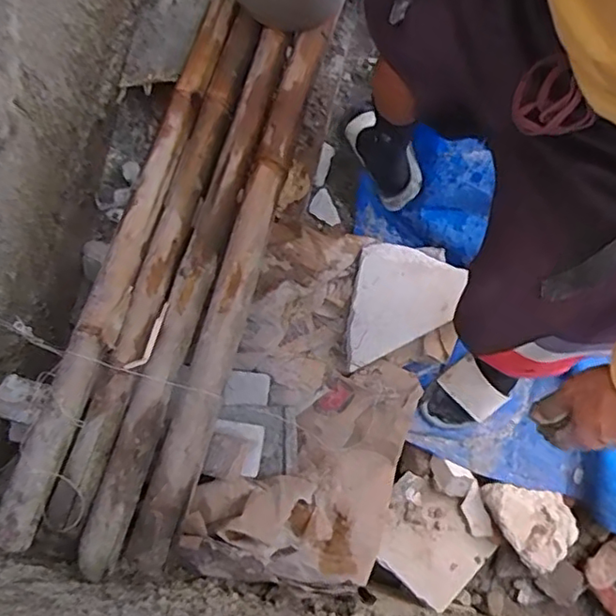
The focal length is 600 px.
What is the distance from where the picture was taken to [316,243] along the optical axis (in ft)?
3.622

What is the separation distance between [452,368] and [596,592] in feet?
1.777

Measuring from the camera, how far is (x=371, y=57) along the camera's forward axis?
1226 millimetres

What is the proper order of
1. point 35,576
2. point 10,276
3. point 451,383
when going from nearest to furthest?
point 35,576
point 10,276
point 451,383

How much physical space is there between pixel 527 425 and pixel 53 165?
96.0 centimetres

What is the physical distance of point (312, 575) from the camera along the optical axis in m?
0.910

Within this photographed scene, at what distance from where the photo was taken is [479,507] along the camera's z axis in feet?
3.440

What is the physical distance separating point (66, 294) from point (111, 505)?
510 millimetres

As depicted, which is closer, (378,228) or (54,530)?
(54,530)

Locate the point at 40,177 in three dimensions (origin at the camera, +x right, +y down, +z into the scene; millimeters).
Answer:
(-433, -212, 970)

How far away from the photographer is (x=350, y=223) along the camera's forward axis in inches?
47.15

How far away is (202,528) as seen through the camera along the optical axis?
79.2 cm

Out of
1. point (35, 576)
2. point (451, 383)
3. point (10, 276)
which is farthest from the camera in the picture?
point (451, 383)

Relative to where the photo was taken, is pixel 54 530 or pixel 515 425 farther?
pixel 515 425

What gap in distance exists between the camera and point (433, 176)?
1134mm

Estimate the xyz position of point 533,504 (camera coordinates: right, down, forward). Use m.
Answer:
(0.393, 0.342, 1.041)

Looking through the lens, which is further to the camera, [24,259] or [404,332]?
[404,332]

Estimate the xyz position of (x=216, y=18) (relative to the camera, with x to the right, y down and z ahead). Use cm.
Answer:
(-14.4, -45.5, 94.1)

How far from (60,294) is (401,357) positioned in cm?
64.2

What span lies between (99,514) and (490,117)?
0.646m

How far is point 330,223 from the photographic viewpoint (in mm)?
1193

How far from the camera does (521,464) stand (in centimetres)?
109.7

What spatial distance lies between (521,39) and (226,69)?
51.2 cm
